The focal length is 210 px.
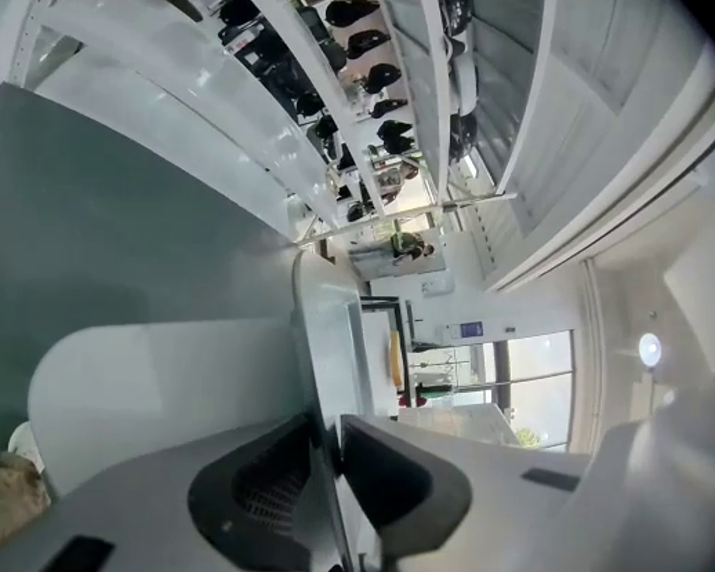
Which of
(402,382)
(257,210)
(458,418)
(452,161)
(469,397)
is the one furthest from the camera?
(469,397)

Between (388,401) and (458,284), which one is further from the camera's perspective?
(458,284)

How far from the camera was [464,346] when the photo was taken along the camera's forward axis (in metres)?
4.162

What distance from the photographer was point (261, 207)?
1.472 meters

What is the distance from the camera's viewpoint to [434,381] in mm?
4010

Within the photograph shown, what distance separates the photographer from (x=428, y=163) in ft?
4.660

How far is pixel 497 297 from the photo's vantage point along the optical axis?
415.2 centimetres

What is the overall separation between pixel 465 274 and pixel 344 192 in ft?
10.494

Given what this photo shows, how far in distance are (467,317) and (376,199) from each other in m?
3.783

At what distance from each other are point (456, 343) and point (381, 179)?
3.820 meters

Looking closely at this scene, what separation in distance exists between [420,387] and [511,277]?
8.739ft

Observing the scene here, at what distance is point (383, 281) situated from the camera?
4.621m

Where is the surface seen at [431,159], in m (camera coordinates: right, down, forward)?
(0.504, -0.843, 1.301)

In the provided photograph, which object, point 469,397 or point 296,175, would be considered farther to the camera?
point 469,397

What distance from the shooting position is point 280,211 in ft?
5.635

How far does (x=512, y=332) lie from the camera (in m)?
3.931

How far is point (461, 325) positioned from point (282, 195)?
13.474 feet

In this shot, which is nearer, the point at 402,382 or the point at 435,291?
the point at 402,382

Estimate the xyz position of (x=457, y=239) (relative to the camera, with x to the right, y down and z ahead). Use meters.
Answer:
(2.250, -1.074, 4.603)

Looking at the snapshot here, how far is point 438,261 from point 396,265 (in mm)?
864

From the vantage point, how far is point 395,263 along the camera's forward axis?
447.9 cm

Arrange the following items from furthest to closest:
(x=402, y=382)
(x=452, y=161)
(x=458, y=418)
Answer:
(x=452, y=161) → (x=402, y=382) → (x=458, y=418)

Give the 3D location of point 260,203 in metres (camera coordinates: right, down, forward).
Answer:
(-0.725, -0.660, 1.466)
